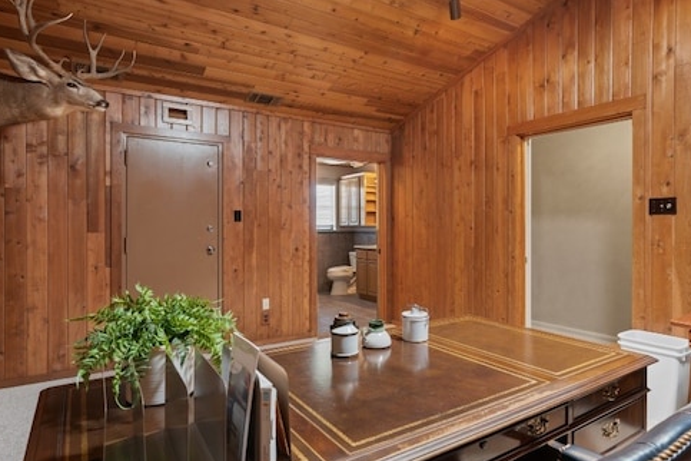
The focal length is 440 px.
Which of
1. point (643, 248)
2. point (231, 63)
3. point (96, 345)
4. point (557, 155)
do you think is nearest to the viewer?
point (96, 345)

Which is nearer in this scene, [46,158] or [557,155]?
[46,158]

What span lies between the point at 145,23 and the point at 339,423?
325 centimetres

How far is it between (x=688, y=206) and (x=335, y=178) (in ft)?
20.5

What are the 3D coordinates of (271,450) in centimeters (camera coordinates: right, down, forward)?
(-14, 43, 88)

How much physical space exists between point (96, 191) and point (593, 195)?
476 cm

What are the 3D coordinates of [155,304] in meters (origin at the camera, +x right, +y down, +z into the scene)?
(-0.48, 0.19, 1.16)

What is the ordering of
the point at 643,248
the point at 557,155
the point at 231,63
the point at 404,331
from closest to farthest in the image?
the point at 404,331
the point at 643,248
the point at 231,63
the point at 557,155

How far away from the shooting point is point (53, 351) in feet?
12.0

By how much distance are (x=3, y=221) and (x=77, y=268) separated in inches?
23.8

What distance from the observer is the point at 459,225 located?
456 centimetres

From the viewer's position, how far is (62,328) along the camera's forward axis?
145 inches

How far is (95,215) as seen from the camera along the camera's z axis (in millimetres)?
3805

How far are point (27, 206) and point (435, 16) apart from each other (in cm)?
357

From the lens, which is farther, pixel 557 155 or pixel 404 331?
pixel 557 155

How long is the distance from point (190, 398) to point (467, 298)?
145 inches

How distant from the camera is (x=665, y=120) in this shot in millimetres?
3024

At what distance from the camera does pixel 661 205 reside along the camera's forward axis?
9.99 ft

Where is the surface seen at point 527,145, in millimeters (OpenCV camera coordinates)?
(1691, -790, 4029)

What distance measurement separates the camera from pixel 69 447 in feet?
3.36

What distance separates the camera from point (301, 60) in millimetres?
3934

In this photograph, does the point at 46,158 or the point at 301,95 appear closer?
the point at 46,158

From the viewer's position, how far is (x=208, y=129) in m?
4.28
